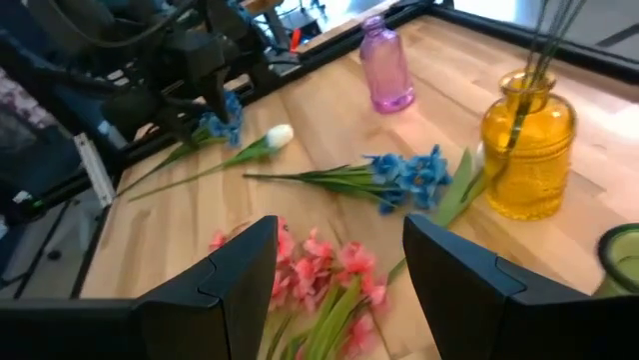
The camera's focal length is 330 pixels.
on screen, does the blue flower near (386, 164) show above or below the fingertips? Above.
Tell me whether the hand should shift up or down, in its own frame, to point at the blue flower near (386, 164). Down.
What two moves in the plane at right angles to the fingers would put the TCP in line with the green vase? 11.4 centimeters right / 2.0 centimeters down.
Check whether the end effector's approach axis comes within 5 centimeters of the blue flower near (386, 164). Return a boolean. False
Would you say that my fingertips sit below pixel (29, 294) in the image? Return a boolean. False.
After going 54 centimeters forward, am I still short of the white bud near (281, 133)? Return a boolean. False
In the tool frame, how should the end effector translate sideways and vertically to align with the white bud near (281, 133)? 6.8 centimeters left / 5.9 centimeters down.
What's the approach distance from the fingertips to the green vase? Roughly 1.8 centimeters.
